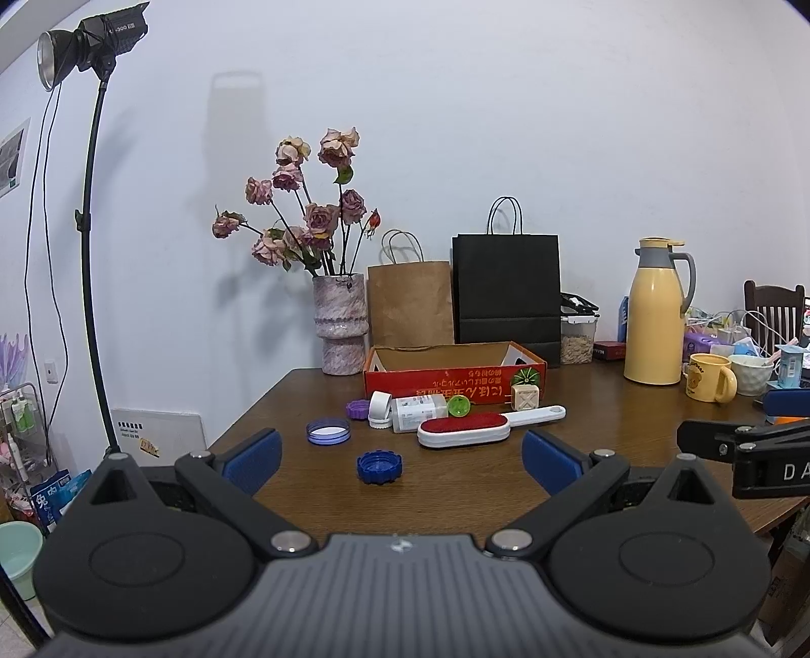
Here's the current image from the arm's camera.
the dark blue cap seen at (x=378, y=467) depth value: 43 centimetres
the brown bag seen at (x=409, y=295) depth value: 93 centimetres
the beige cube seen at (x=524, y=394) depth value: 62 centimetres
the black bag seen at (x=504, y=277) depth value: 88 centimetres
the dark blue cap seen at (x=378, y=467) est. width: 5 centimetres
